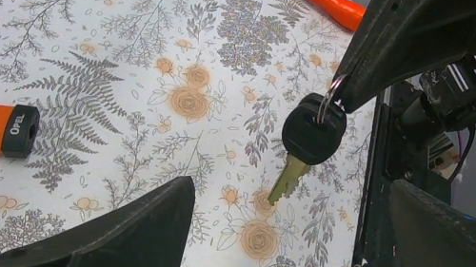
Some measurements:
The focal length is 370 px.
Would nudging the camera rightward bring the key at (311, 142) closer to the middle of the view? Yes.
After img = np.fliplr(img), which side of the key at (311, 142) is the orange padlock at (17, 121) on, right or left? Right.
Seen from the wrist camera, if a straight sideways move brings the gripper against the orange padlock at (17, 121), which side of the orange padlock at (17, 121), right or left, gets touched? Right.
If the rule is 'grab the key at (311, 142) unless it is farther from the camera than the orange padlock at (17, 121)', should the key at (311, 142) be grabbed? Yes.
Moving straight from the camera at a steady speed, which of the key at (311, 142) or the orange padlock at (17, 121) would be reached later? The orange padlock.
